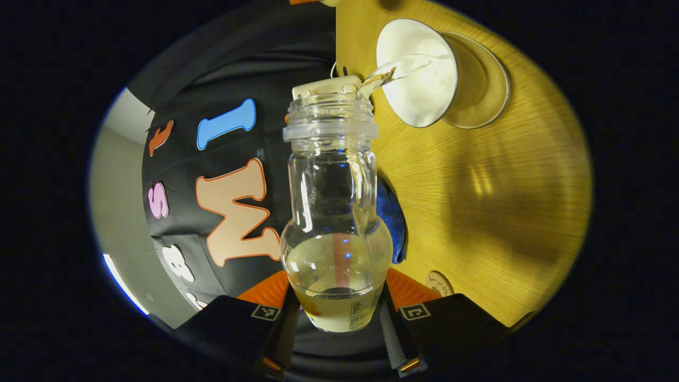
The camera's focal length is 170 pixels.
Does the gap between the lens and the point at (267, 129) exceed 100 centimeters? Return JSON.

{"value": false}

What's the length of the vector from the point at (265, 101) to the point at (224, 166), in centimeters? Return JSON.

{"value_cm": 27.3}

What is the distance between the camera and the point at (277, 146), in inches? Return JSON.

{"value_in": 18.3}

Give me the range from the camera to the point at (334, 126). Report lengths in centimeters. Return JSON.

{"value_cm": 6.6}

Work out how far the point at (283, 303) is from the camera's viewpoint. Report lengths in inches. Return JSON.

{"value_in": 3.0}

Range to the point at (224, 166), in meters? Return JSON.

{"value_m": 0.449}

